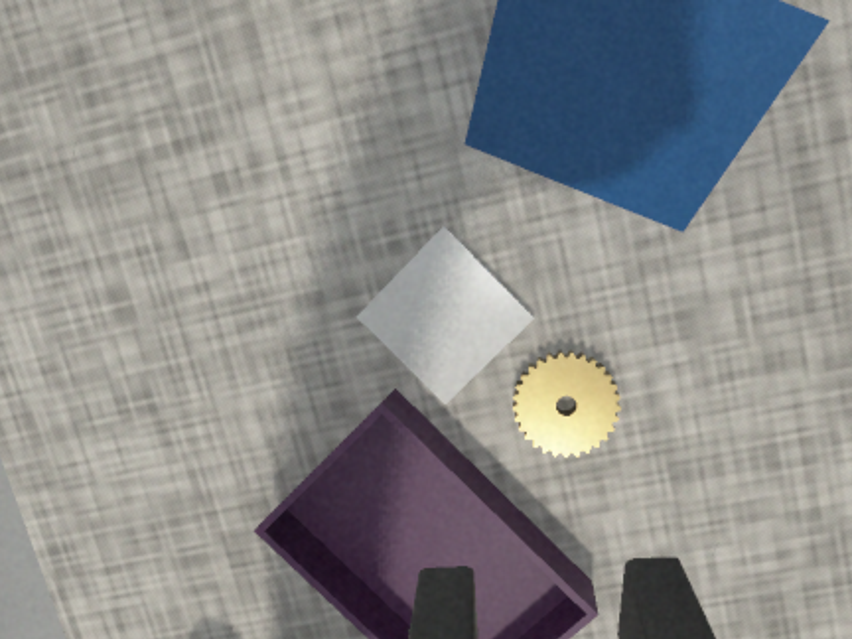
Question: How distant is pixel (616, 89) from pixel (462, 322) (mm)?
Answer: 120 mm.

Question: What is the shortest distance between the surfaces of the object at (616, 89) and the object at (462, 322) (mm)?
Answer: 38 mm.

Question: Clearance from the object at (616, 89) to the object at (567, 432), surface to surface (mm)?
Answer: 68 mm.

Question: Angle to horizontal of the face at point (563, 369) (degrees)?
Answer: 1°.

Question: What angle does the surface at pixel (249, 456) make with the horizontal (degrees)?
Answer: 0°.

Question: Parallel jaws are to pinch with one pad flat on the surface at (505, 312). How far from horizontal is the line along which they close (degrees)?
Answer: 89°.

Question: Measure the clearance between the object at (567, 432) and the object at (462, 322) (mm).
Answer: 15 mm.

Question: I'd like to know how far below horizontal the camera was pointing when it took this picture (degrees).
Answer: 79°.

